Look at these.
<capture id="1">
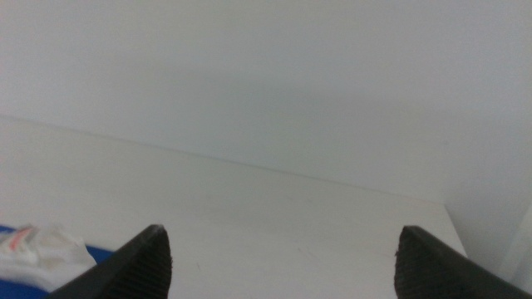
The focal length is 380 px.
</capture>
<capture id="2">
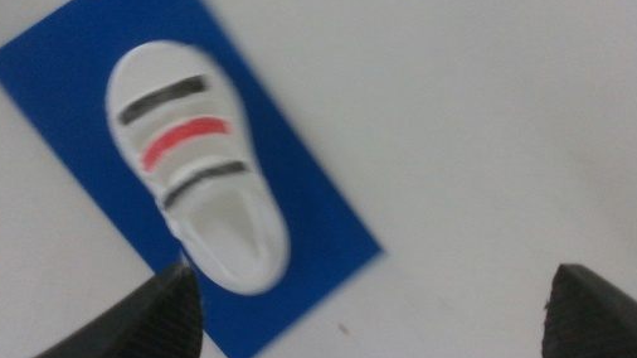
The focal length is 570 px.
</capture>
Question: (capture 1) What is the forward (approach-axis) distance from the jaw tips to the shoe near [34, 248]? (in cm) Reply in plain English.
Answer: 20.9 centimeters forward.

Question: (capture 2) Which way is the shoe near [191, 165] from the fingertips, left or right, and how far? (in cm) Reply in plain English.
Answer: Close to 7.6 centimeters to the left.

